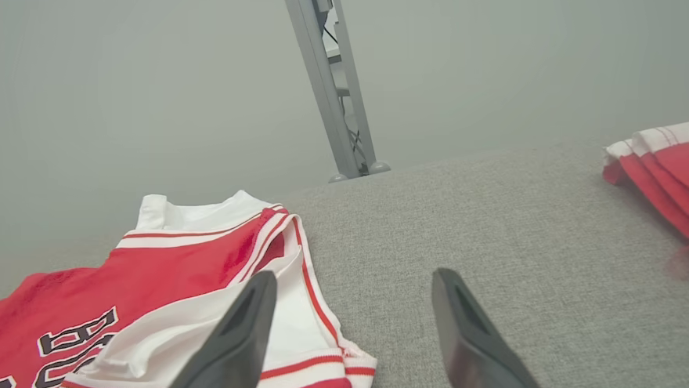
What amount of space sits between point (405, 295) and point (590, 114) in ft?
1.86

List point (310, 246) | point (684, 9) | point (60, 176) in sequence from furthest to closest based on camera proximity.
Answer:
point (60, 176)
point (684, 9)
point (310, 246)

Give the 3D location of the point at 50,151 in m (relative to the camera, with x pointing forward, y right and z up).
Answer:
(0.678, -0.509, 0.073)

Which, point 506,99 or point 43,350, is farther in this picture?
point 506,99

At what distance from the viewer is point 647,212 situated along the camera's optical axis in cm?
23.2

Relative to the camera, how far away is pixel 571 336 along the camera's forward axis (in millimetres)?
172

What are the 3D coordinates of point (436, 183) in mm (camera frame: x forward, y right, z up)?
(336, 79, 8)

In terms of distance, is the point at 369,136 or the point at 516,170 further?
the point at 369,136

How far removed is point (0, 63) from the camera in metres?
0.61

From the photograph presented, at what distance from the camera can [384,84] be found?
62.8 cm

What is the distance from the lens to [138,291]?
280 millimetres

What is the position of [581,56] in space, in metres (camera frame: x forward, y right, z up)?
(0.586, 0.348, 0.201)

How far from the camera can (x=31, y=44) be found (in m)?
0.60

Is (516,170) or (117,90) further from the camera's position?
(117,90)

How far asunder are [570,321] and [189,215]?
0.34m

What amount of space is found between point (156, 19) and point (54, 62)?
18.2cm

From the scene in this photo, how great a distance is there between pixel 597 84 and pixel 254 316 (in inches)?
26.95

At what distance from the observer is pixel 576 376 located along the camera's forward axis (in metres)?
0.16

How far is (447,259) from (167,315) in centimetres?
16.8

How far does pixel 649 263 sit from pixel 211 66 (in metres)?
0.60

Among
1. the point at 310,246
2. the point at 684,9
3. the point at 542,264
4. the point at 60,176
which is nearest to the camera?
the point at 542,264

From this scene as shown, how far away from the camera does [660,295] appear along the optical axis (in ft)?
0.59

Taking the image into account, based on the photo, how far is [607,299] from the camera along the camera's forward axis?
7.30 inches
